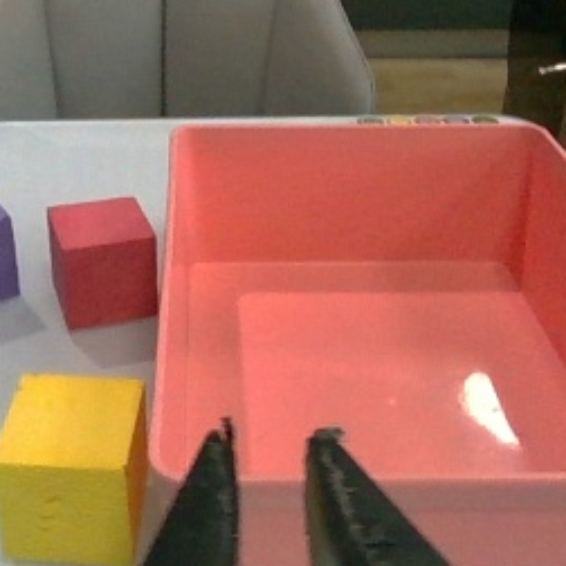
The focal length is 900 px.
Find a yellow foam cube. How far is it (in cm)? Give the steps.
Position in the image: (72, 457)
Edges: (64, 561), (74, 375)
Span in pixels = sqrt((74 - 64)^2 + (561 - 375)^2) = 186 px
Real span ≈ 8.5 cm
Depth = focal length * real span / span in pixels = 900 * 8.5 / 186 = 41.1 cm
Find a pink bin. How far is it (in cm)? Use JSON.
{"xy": [432, 293], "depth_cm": 60.1}
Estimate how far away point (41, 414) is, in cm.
40.9
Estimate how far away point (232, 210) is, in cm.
61.8
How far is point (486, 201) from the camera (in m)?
0.61
